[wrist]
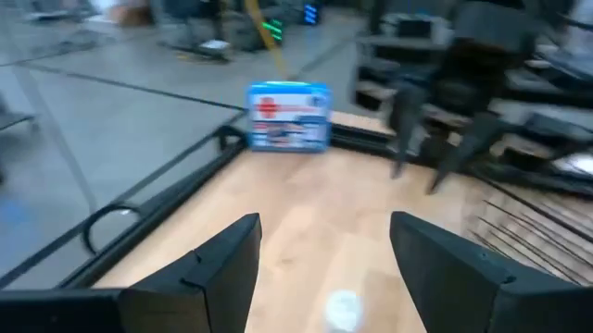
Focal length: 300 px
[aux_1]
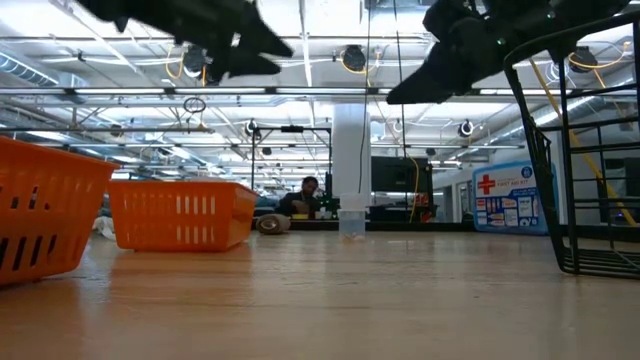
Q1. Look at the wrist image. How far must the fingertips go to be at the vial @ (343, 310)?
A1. about 209 mm

